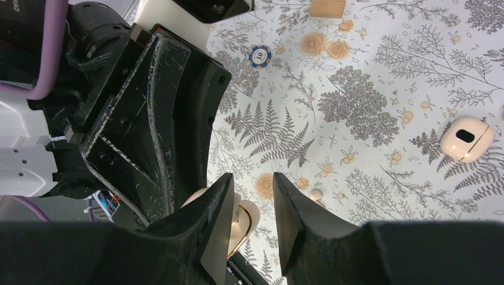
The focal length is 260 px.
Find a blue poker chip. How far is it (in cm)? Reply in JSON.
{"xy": [260, 56], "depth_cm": 43.8}
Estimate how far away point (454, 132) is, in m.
0.32
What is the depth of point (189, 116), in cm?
18.7
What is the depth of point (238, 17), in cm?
46.0
